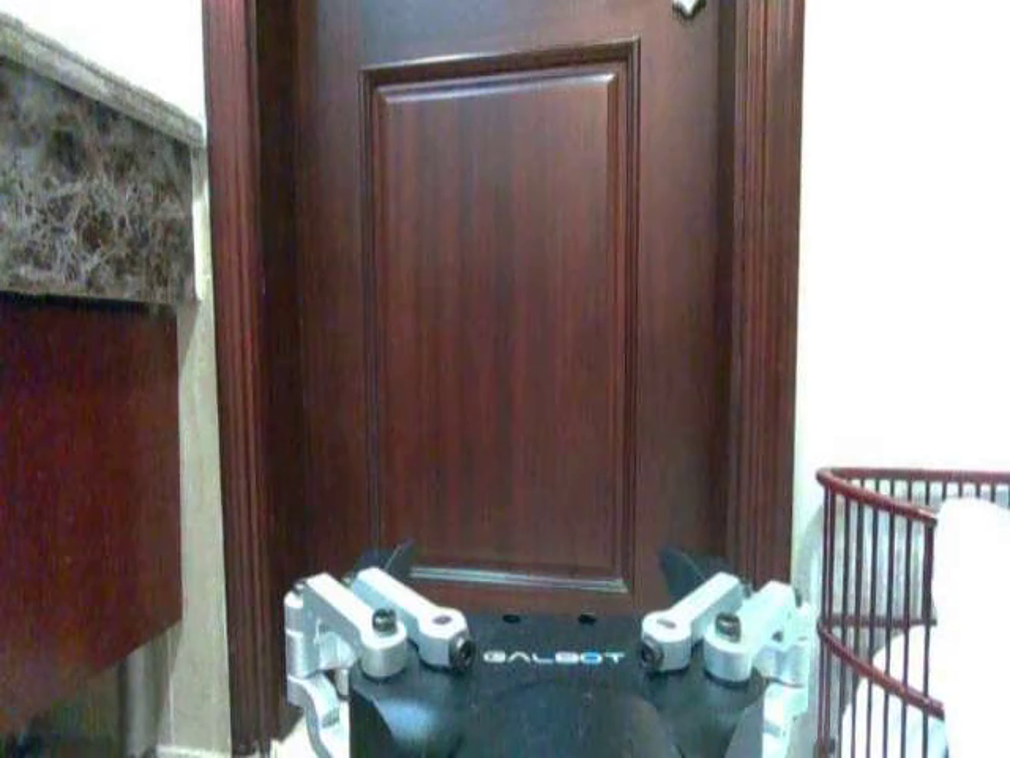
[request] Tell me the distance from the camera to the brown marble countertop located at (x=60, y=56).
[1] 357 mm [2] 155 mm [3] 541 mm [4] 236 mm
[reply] [3]
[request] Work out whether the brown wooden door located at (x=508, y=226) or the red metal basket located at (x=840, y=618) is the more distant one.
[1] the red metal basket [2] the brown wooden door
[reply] [2]
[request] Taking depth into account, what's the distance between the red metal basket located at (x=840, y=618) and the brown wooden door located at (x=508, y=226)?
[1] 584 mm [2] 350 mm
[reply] [1]
